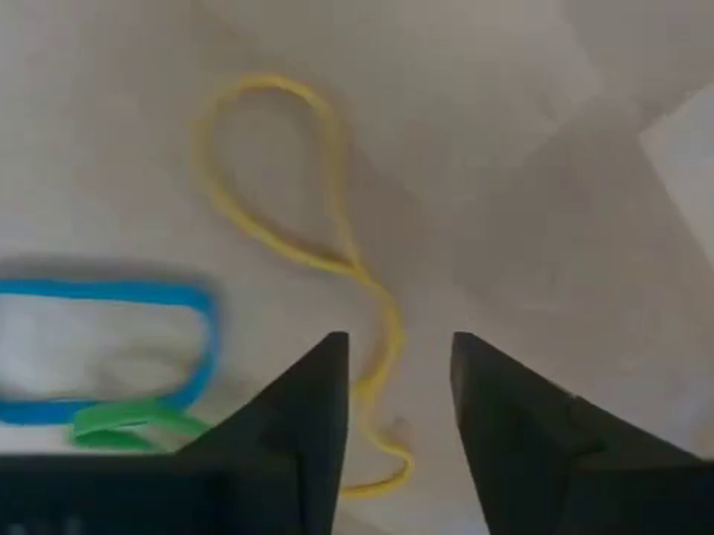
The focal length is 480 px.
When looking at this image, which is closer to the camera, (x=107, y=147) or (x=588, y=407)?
(x=588, y=407)

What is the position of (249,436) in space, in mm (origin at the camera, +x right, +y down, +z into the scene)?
(-13, 20, 57)

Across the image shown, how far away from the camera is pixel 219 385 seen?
13.0 cm

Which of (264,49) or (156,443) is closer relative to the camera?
(264,49)

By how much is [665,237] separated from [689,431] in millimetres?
93

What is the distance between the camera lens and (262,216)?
0.104 m

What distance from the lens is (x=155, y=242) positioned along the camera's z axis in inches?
4.10

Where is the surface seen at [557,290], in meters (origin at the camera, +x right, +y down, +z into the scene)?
(0.053, 0.006, 0.127)

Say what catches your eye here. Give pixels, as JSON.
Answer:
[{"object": "blue band", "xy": [82, 349]}, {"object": "twisted yellow band", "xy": [314, 223]}, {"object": "green band", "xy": [127, 428]}]

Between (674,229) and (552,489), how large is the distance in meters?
0.086

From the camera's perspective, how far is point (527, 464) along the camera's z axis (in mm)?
72

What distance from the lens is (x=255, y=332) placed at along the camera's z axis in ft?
0.398

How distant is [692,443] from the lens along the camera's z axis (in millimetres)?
175

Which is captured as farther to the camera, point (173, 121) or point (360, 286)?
point (360, 286)

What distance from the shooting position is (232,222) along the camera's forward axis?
10.4cm

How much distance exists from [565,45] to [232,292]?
0.087 m

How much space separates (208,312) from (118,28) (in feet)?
0.203

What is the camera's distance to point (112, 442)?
5.01 inches
